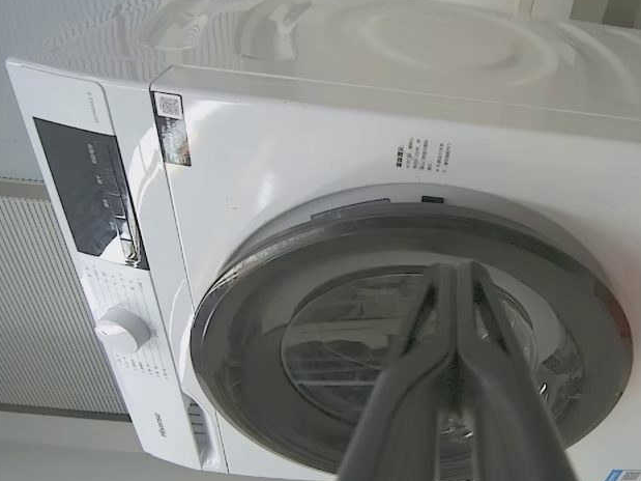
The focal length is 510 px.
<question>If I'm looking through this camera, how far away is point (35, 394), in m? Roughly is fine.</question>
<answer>2.51 m.</answer>
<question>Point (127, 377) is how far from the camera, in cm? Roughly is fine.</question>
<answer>69 cm.</answer>
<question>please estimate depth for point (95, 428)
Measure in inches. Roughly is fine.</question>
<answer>98 in.</answer>
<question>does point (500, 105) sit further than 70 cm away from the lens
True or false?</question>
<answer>False.</answer>
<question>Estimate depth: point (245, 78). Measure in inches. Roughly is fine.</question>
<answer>18 in.</answer>
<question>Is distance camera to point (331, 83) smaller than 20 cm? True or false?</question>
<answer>False.</answer>
